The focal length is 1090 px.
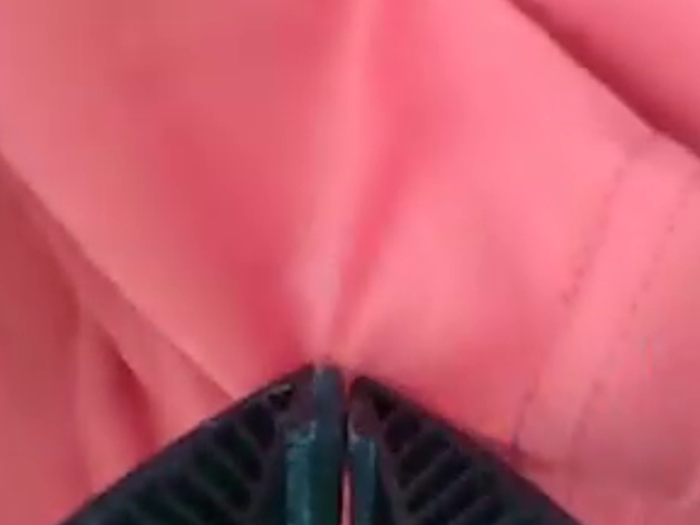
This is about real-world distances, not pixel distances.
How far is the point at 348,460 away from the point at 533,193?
0.039 m

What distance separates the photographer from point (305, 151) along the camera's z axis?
0.136 metres

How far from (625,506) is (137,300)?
71mm

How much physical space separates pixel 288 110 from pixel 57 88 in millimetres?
27

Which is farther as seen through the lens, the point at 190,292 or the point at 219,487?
the point at 190,292

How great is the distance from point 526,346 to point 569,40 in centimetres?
3.8

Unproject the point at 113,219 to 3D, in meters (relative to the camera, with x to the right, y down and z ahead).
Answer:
(-0.030, -0.005, 0.139)

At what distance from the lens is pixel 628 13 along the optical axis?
0.128 m

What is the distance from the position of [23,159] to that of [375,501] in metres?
0.060

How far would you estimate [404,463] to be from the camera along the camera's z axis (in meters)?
0.117

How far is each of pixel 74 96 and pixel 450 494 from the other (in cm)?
6.5

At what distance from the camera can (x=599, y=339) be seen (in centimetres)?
13.5

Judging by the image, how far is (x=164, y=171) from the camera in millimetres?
136

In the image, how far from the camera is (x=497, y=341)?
137 millimetres

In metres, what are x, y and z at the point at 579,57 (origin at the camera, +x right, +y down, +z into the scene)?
(0.028, -0.025, 0.130)

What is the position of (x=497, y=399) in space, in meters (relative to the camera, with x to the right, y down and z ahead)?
(0.019, 0.018, 0.140)

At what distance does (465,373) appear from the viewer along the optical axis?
0.456 ft

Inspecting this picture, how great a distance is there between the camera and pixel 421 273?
0.136 meters

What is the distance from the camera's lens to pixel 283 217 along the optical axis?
0.138 meters

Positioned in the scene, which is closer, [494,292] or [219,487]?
[219,487]
